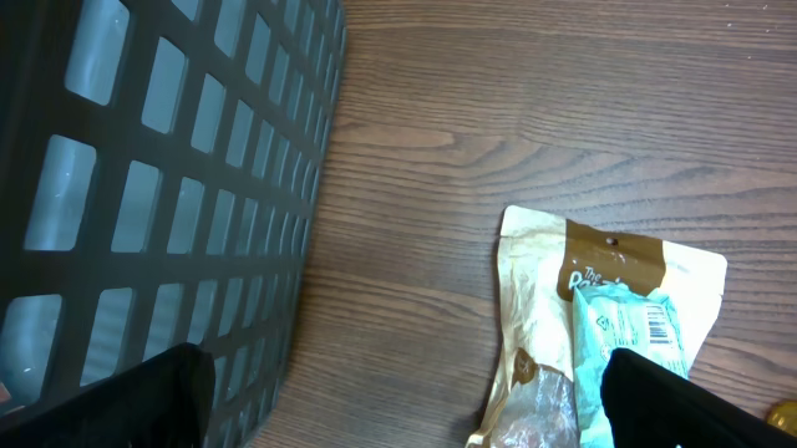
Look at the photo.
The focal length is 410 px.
[INFO] TCP lateral offset to the tan snack bag at (561, 255): 11 cm right
[INFO] the teal packet at (624, 319) left/right of gripper: right
[INFO] fingers to the tan snack bag at (561, 255) forward along the tool axis: 17 cm
[INFO] forward gap from the fingertips along the gripper's pointing direction to the teal packet at (624, 319): 13 cm
